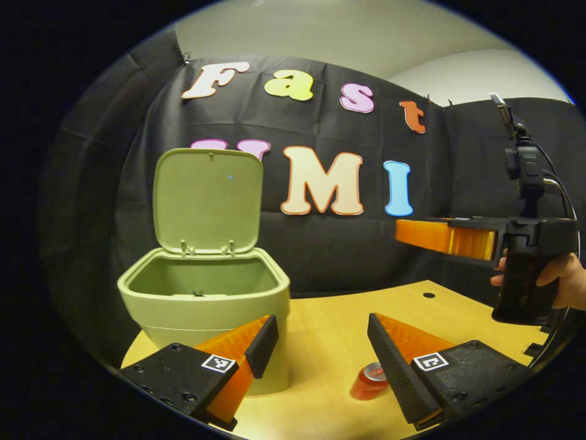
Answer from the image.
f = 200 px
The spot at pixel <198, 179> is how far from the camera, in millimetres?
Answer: Its depth is about 280 millimetres.
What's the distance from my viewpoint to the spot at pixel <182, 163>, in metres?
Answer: The camera is 0.263 metres from the spot at pixel <182, 163>.
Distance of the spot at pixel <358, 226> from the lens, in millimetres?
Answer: Approximately 715 millimetres.
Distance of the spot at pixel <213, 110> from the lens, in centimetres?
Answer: That's 59.2 centimetres.
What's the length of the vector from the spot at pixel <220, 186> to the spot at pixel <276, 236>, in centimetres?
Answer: I'd say 40.6 centimetres.
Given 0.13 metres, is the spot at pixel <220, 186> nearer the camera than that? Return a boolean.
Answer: false
